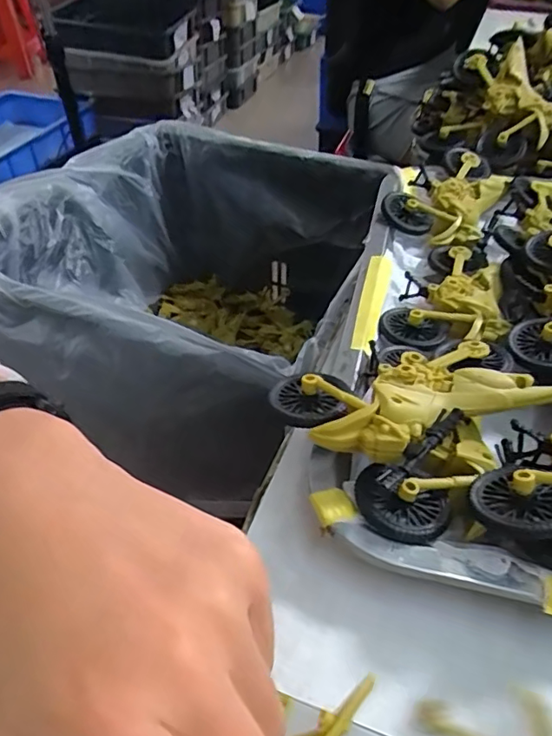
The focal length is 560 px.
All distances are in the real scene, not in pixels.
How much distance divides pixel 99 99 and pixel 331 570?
2424mm

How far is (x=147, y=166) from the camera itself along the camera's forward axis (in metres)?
0.83

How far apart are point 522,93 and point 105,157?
54.0 cm

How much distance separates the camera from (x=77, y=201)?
70.1 cm

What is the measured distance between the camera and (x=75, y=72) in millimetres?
2175

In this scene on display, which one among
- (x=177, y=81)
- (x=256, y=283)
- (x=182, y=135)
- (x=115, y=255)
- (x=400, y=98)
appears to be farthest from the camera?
(x=177, y=81)

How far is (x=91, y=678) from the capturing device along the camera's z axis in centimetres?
11.4

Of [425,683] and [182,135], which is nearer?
[425,683]

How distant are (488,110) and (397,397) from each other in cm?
35.0

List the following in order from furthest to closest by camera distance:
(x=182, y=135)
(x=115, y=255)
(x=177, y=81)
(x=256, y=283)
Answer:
(x=177, y=81) → (x=256, y=283) → (x=182, y=135) → (x=115, y=255)

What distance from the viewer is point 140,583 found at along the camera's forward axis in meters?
0.13

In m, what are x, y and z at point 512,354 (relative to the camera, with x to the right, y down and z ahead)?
(0.115, -0.006, 0.272)

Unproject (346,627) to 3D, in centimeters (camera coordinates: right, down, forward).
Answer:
(2.7, 9.8, 20.8)

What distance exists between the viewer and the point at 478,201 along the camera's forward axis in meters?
0.41

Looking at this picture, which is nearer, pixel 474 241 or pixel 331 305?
pixel 474 241

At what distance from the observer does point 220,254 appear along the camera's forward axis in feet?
3.19

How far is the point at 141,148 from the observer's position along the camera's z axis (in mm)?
825

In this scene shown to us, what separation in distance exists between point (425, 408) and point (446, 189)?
234 mm

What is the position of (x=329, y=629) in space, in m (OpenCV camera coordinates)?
(0.020, 0.099, 0.207)

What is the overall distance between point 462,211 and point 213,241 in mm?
626

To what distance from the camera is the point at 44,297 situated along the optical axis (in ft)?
1.79

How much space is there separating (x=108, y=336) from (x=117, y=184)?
0.37 m

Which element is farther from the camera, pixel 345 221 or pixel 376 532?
pixel 345 221
